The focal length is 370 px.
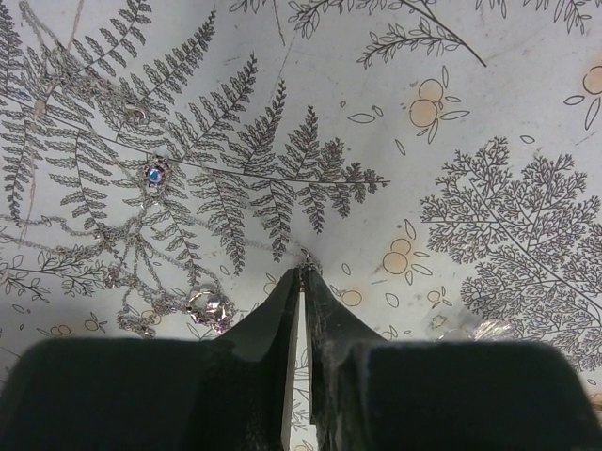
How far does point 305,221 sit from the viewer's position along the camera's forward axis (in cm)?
14.5

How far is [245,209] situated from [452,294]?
95 millimetres

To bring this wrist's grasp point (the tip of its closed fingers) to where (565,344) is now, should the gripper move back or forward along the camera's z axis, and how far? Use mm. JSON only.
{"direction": "forward", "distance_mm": 20}

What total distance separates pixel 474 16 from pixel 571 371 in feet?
0.41

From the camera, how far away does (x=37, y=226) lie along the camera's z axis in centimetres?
14.4

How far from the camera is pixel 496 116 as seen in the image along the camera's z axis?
0.431 feet

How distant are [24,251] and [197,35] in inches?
4.35

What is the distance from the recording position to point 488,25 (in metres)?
0.12

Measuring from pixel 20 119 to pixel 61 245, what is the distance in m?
0.05

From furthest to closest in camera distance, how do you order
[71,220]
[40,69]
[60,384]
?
[71,220] > [40,69] > [60,384]

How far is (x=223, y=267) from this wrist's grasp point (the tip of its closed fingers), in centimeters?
3.3

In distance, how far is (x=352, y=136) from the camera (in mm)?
133

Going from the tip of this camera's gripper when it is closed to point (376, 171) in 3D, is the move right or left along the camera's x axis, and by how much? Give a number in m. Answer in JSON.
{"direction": "right", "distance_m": 0.028}

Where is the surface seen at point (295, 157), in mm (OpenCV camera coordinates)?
(-3, -27, 136)

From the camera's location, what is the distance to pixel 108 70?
0.12 m

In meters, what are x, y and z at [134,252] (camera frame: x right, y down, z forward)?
(-0.069, 0.009, 0.149)

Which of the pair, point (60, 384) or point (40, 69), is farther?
point (40, 69)

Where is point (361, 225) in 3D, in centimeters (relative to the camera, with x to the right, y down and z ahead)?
(2.3, -0.2, 14.6)

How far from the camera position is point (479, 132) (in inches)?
5.25

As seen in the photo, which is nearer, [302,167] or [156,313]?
[302,167]

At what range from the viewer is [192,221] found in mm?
144

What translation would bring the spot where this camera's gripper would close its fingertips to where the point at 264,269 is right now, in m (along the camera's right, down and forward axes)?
(-0.016, -0.002, 0.003)

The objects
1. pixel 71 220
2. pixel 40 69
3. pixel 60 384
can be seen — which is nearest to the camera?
pixel 60 384

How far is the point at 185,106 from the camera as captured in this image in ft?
0.42

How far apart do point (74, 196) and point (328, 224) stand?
98mm

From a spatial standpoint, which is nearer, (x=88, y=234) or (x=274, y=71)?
(x=274, y=71)

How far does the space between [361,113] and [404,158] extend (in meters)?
0.02
